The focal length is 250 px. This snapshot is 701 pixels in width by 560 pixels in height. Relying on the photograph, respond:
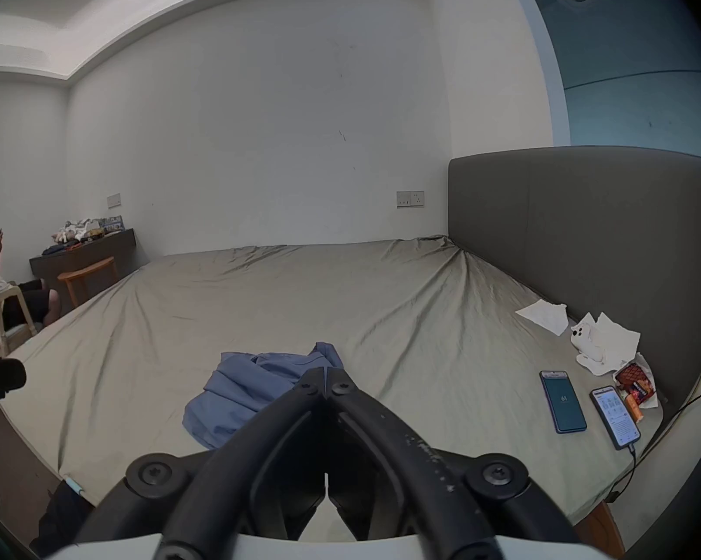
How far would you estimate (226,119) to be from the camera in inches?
45.97

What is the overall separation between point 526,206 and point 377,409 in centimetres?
95.2

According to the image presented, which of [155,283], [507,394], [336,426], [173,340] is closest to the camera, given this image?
[336,426]

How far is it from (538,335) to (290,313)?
0.714m

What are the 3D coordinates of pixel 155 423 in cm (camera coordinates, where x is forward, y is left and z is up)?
(31.7, 35.6, -28.1)

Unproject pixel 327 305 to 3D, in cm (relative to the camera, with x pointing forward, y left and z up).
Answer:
(77.4, 7.1, -8.0)

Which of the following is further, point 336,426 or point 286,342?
point 286,342

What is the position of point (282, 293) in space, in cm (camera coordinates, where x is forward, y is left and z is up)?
(86.2, 24.1, -5.0)

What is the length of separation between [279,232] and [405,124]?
1.026 metres

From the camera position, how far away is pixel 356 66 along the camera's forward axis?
43.56 inches

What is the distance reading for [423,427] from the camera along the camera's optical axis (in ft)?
1.173

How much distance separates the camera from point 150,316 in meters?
0.677

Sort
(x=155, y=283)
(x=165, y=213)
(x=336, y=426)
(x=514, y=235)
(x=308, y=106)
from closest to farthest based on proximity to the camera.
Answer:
(x=336, y=426) < (x=514, y=235) < (x=155, y=283) < (x=308, y=106) < (x=165, y=213)

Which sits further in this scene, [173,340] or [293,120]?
[293,120]

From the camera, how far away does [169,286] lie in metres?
0.934

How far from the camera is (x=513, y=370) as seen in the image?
1.449 feet

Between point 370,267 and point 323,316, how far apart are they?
433 mm

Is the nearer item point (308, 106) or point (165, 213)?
point (308, 106)

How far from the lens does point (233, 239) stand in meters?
1.455

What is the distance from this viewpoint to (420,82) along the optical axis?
115.6 cm

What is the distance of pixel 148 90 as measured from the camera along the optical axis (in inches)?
38.56

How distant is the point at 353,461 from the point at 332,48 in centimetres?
175.2

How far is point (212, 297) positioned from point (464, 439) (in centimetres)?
88.8
